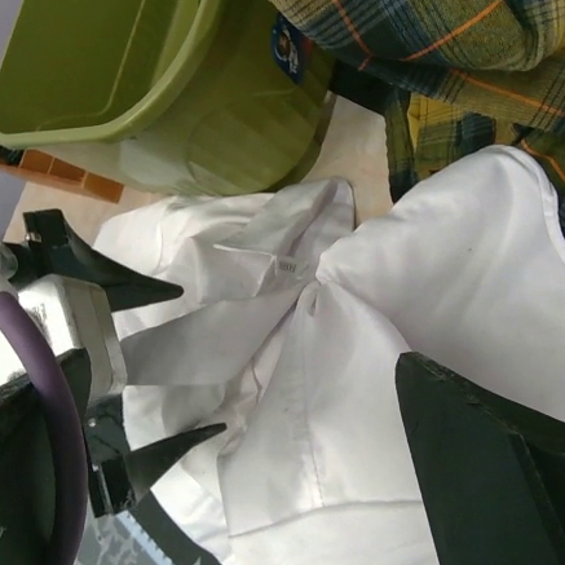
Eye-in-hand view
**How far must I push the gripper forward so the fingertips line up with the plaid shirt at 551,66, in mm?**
About 152 mm along the axis.

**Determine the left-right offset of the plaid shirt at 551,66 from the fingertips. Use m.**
About 0.142 m right, I think.

